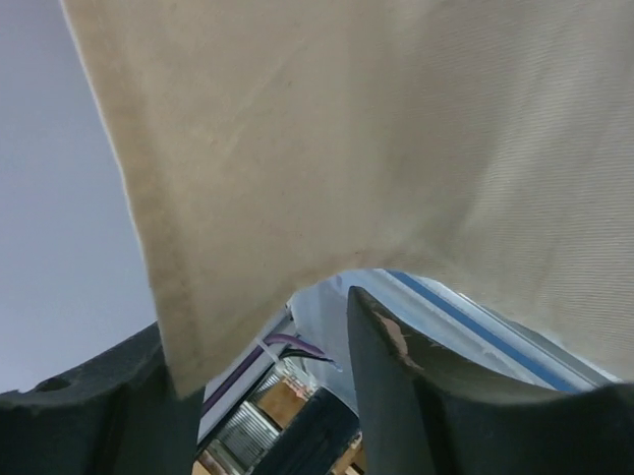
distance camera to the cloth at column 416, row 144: 13.0 cm
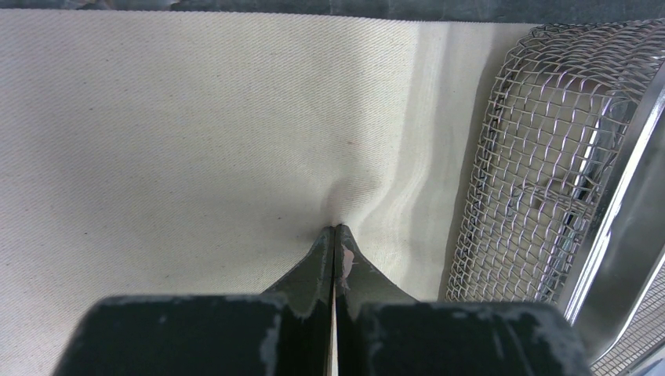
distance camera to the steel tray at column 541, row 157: 13.4 cm
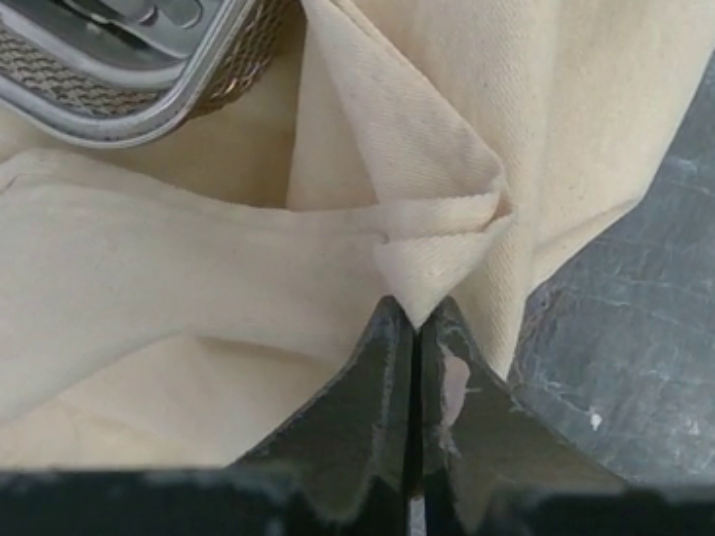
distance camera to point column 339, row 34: 15.4 cm
